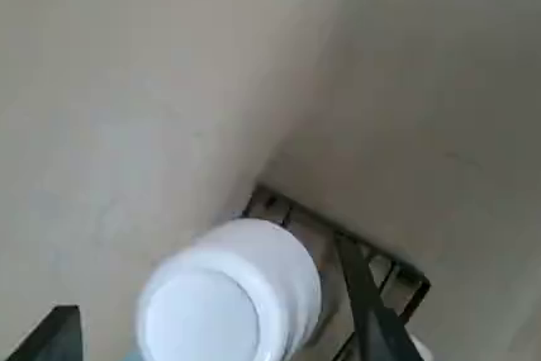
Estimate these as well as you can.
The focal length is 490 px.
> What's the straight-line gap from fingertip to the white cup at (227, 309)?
2.4 centimetres in a straight line.
